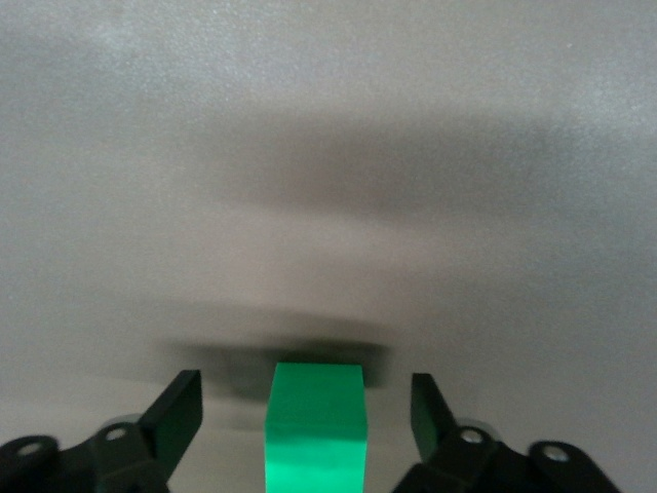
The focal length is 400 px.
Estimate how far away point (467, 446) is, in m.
0.10
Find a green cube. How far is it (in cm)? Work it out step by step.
Pixel: (315, 425)
Endpoints: (265, 427), (366, 427)
Apparent size = 366 − 265 = 101 px
Real size ≈ 3.2 cm
Distance = focal length × real size / apparent size = 400 × 3.2 / 101 = 12.7 cm
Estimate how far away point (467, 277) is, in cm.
14.9
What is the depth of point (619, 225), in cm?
14.1
